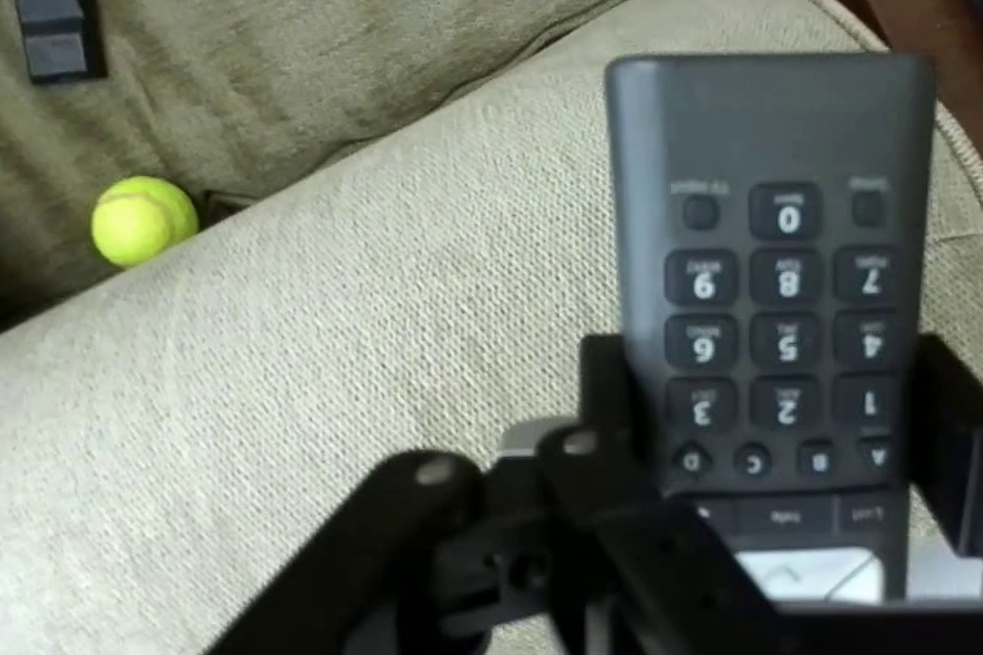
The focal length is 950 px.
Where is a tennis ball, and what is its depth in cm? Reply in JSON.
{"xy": [145, 219], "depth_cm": 59.5}
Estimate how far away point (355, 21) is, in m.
0.611
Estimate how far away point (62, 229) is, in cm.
62.4
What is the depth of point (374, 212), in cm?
42.3
